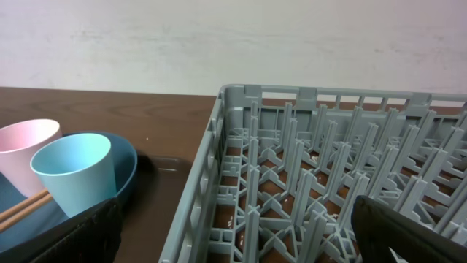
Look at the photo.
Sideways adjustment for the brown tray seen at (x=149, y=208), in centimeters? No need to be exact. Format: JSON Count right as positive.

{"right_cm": -11}

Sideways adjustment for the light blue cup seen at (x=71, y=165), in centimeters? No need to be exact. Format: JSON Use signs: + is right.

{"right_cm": -19}

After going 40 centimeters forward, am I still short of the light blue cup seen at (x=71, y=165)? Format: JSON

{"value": false}

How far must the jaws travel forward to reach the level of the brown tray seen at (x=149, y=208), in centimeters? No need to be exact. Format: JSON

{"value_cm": 16}

